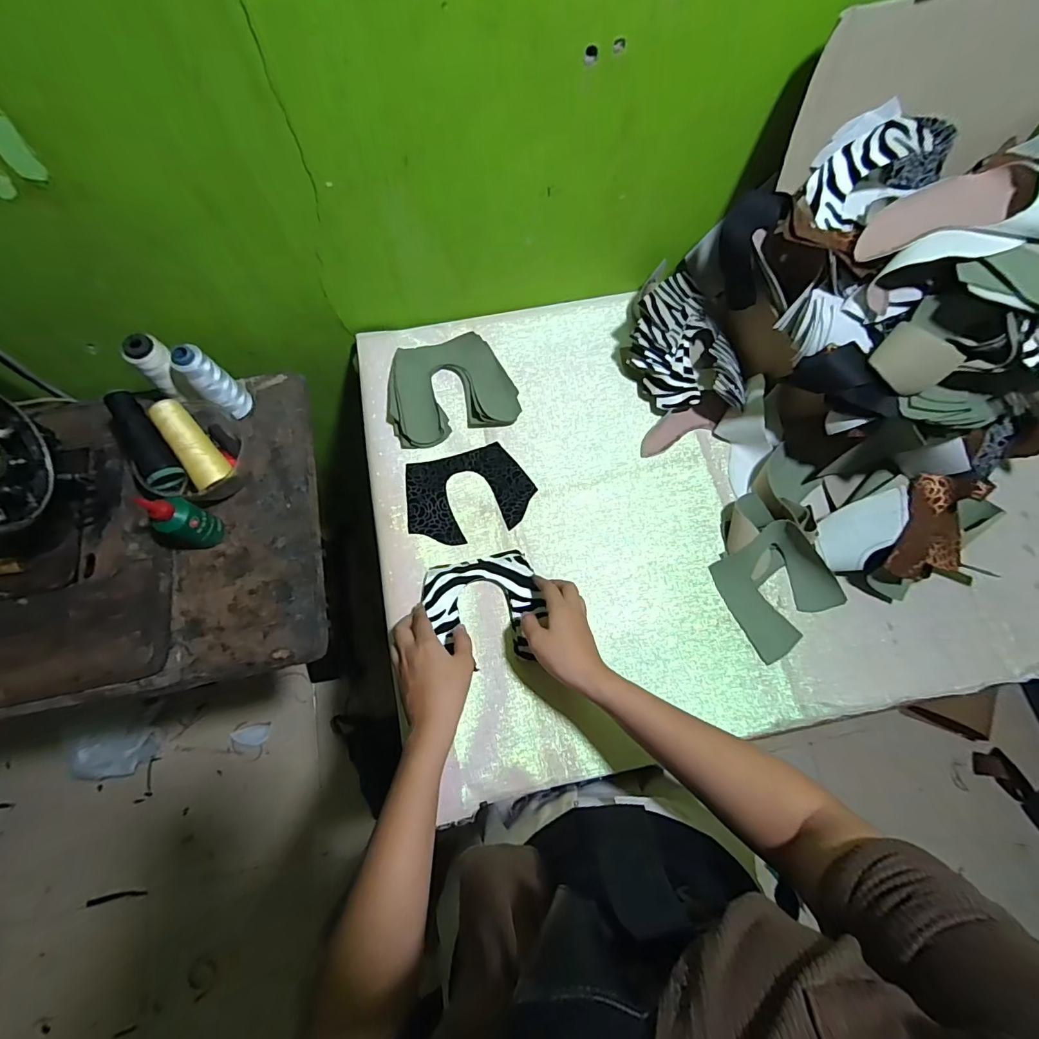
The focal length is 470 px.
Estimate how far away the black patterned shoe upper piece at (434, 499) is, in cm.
60.0
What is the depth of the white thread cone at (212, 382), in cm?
58.0
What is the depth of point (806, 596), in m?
0.530
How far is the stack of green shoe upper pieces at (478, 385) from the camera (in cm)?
62.9
